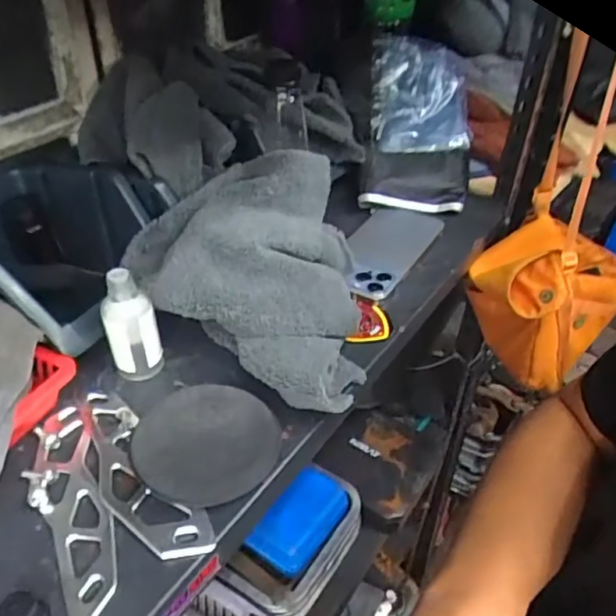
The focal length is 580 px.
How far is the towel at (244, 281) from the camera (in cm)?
46.6
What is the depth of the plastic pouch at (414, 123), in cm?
66.0
